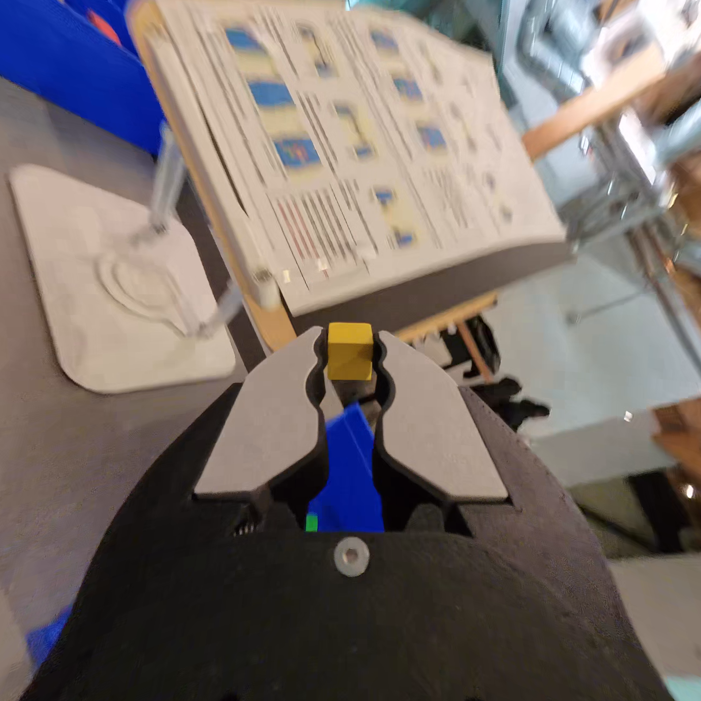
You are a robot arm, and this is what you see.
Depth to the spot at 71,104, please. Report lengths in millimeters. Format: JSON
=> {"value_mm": 321}
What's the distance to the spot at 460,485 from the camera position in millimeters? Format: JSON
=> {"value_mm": 66}
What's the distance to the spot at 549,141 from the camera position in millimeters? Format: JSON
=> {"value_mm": 2085}
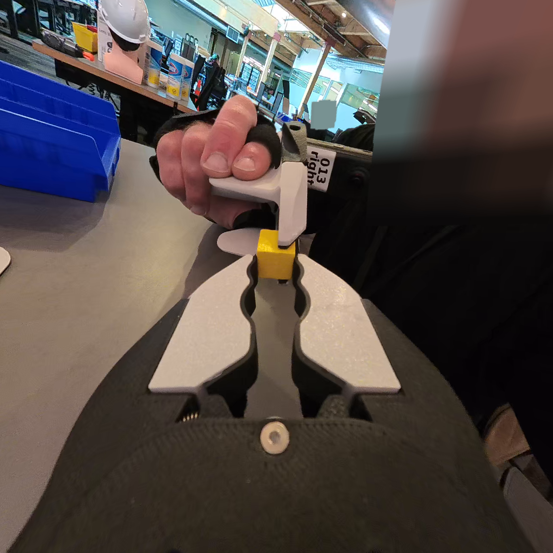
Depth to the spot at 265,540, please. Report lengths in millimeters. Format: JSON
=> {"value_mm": 37}
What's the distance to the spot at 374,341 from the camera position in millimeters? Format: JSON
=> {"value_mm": 75}
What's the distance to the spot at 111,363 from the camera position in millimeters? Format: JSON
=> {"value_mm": 211}
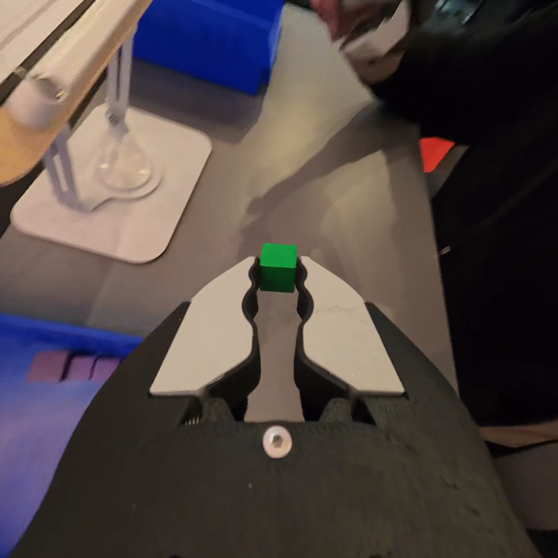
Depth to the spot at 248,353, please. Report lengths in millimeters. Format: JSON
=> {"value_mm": 72}
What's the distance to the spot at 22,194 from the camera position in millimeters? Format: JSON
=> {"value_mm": 276}
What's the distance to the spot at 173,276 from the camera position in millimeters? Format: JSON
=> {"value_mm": 283}
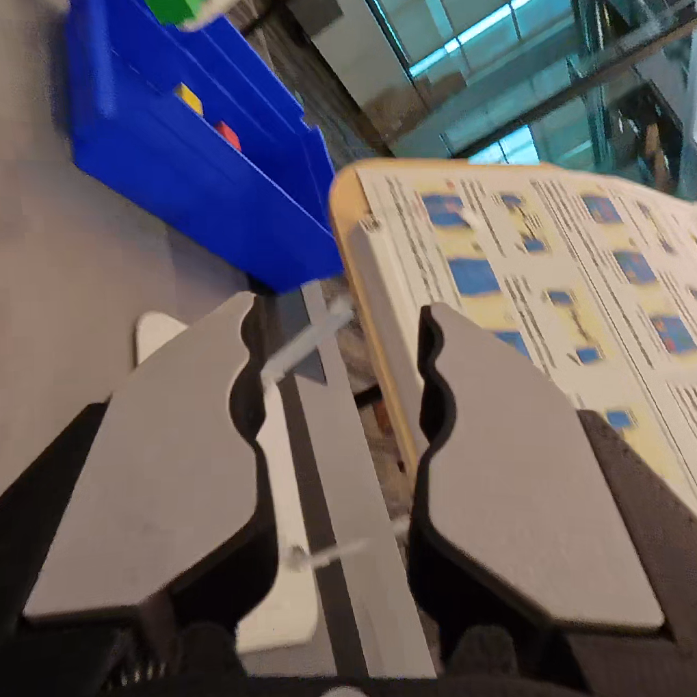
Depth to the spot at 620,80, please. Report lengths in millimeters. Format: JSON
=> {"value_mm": 4270}
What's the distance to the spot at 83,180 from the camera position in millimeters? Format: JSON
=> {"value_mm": 398}
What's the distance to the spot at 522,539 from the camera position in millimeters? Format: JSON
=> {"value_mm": 72}
